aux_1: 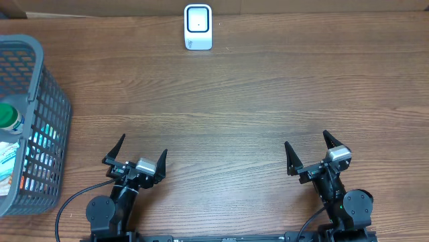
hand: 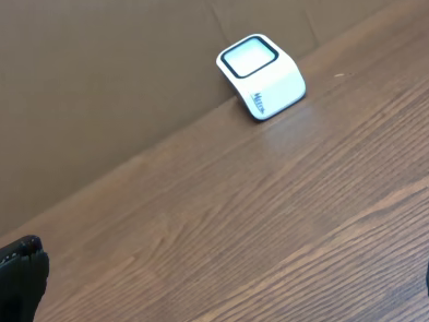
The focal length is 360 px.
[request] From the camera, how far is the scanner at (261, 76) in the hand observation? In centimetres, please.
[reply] Approximately 49.9 cm.
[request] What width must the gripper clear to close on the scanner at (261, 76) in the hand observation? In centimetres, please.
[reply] Approximately 9.0 cm.
